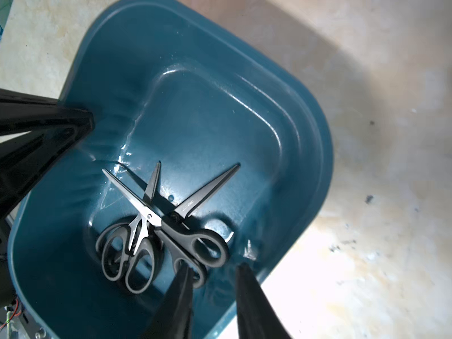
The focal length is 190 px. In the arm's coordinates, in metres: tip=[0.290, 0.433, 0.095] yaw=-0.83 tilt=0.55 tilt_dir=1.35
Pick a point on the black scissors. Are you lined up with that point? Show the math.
Black scissors: at (185, 243)
Where the gripper would land: (231, 230)
Gap right in the picture ≈ -0.033 m
Gap up in the picture ≈ -0.008 m
Picture right, in the arm's axes = (cos(yaw), sin(yaw)) = (cos(-0.83), sin(-0.83)) = (0.675, -0.738)
Picture up, in the arm's axes = (-sin(yaw), cos(yaw)) = (0.738, 0.675)
Move = gap right × picture right + gap up × picture up = -0.033 × (0.675, -0.738) + (-0.008) × (0.738, 0.675) = (-0.028, 0.019) m
New position = tip + move = (0.290, 0.433) + (-0.028, 0.019) = (0.262, 0.452) m
Length of the move = √((-0.028)² + 0.019²) = 0.034 m
Lined up (within 0.02 m)? 0.034 ≥ 0.02, so no
